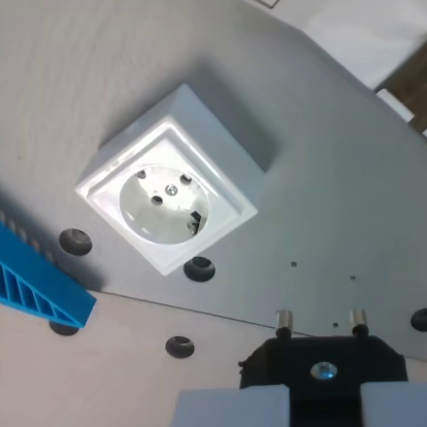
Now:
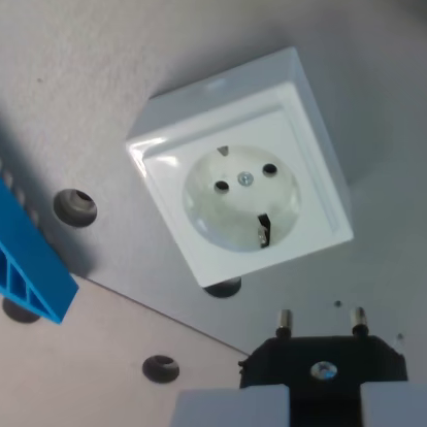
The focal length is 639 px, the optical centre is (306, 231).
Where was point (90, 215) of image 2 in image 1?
[89, 244]
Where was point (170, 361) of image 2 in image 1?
[187, 340]
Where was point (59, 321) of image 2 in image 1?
[82, 326]
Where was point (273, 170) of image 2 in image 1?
[188, 178]
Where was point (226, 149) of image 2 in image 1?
[143, 173]
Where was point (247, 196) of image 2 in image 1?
[177, 202]
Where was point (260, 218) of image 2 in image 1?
[192, 214]
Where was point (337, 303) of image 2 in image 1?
[293, 263]
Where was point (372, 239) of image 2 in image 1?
[299, 207]
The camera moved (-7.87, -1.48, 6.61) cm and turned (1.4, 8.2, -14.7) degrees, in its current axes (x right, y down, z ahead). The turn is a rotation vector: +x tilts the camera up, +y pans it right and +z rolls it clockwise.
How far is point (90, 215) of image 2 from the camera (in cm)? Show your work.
In image 1: (89, 244)
Lens distortion: small
Without the rotation = (89, 244) rotated by (-1.4, -8.2, 14.7) degrees = (-16, 190)
Shift in x = -16 − 90 = -106 px
Pixels from centre = -16 − 306 = -322 px
Depth = (focal length × move right − pixels from centre × move ahead) ÷ shift = (639 × (-7.87) − (-322) × 6.61) ÷ (-106) = (-5028.93 − (-2128.42)) ÷ (-106) = -2900.51 ÷ (-106) = 27.4 cm
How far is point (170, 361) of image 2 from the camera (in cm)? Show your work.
In image 1: (187, 340)
Lens distortion: small
Without the rotation = (187, 340) rotated by (-1.4, -8.2, 14.7) degrees = (62, 313)
Shift in x = 62 − 170 = -108 px
Pixels from centre = 62 − 306 = -244 px
Depth = (focal length × move right − pixels from centre × move ahead) ÷ shift = (639 × (-7.87) − (-244) × 6.61) ÷ (-108) = (-5028.93 − (-1612.84)) ÷ (-108) = -3416.09 ÷ (-108) = 31.6 cm
